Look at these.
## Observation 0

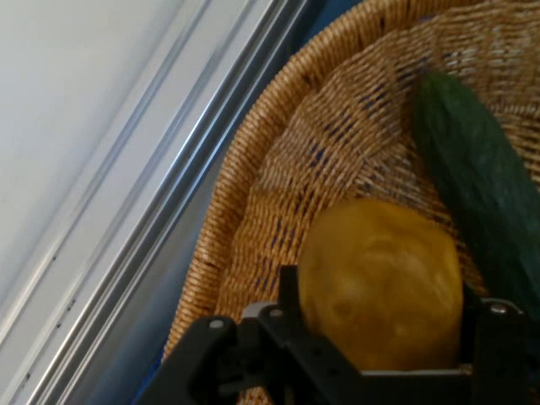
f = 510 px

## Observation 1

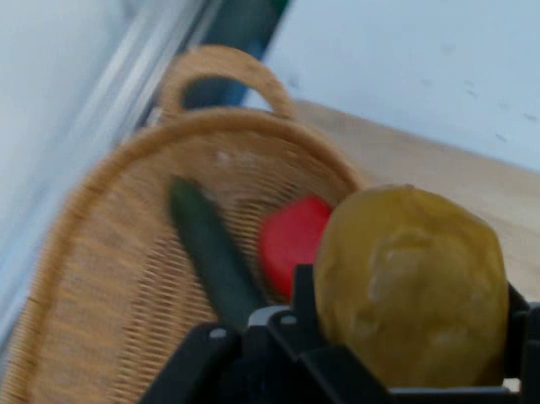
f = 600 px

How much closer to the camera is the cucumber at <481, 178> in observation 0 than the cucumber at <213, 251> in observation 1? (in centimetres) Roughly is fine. 21 cm
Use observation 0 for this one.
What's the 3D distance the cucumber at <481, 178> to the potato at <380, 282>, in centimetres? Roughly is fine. 13 cm
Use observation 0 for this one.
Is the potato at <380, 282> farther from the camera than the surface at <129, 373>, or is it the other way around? the surface at <129, 373>
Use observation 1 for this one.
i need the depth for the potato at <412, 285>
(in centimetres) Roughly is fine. 13 cm
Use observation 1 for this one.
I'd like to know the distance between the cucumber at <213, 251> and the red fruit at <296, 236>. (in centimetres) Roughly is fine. 7 cm
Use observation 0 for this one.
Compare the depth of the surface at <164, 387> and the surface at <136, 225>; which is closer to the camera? the surface at <164, 387>
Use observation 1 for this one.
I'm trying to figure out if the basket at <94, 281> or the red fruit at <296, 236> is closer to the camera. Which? the red fruit
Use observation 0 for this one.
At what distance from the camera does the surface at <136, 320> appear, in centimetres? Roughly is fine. 41 cm
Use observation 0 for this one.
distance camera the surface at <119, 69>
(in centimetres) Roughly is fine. 40 cm
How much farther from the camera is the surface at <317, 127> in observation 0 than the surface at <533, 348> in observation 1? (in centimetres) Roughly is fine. 15 cm
